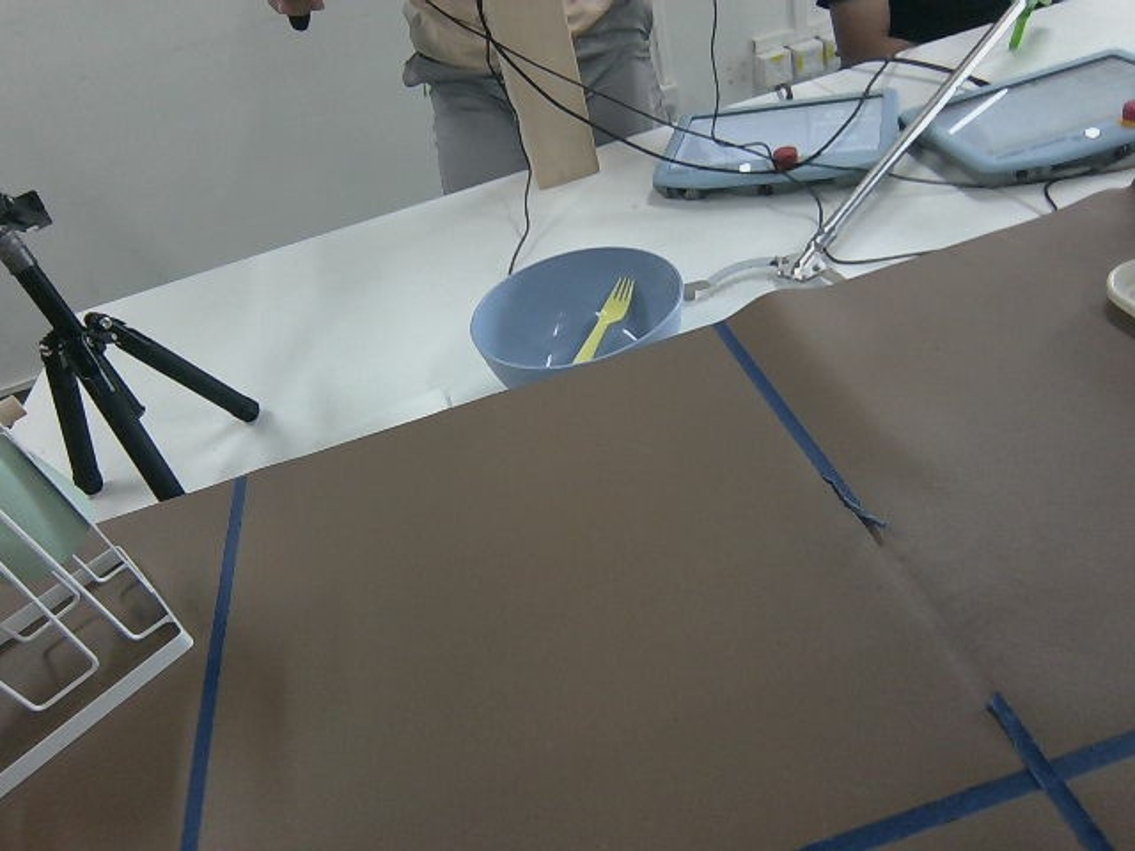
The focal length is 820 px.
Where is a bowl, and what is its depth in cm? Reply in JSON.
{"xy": [534, 320], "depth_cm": 80.2}
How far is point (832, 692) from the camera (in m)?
0.41
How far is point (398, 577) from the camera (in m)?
0.53
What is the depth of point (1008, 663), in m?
0.40
